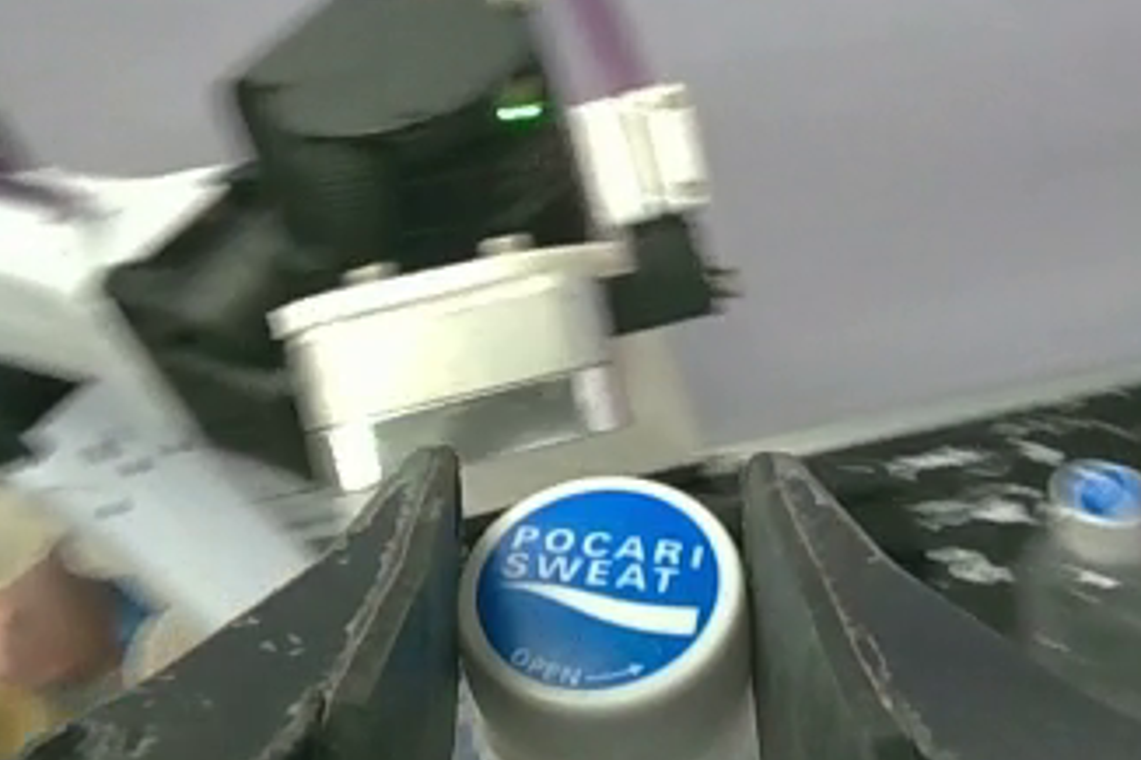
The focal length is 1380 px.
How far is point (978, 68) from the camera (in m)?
0.743
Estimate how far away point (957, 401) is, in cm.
83.7
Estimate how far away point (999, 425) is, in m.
0.813
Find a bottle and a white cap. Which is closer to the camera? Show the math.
Bottle: pixel (1107, 583), depth ≈ 50.5 cm
White cap: pixel (600, 600), depth ≈ 12.7 cm
Comparison: 12.7 < 50.5
Answer: white cap
